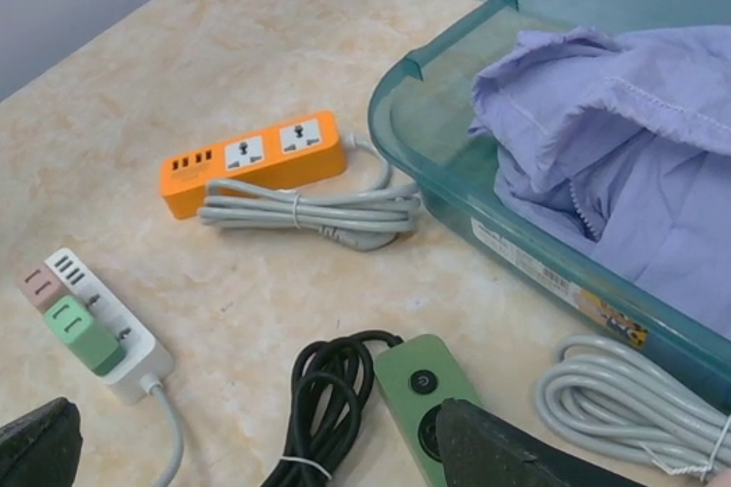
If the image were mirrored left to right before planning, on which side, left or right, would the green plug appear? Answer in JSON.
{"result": "right"}
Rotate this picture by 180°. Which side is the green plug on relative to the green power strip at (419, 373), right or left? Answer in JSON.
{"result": "right"}
